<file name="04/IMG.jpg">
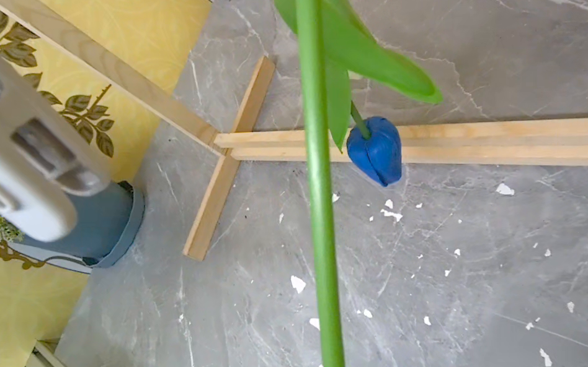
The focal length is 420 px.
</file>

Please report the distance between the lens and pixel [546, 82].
33.2 centimeters
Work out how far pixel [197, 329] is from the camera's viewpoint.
47.3 centimeters
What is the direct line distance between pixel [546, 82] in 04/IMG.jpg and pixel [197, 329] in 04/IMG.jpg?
41.5 centimeters
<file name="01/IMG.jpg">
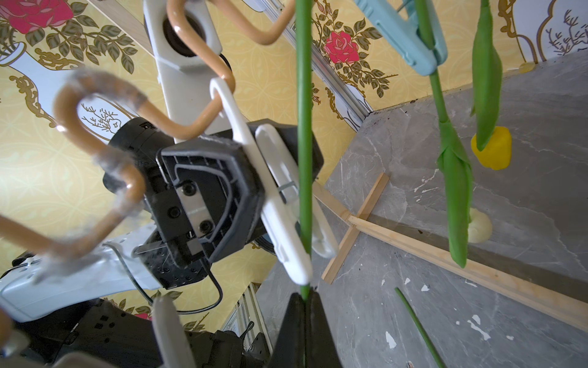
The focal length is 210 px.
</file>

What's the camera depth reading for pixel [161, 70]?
14.0 centimeters
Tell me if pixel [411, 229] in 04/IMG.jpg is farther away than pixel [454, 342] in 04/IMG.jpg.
yes
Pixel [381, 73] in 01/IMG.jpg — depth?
62.7 centimeters
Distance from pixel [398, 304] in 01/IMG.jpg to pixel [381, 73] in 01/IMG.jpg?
58.3 centimeters
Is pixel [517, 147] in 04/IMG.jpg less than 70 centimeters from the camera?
yes
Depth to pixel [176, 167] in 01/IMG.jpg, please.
10.4 centimeters
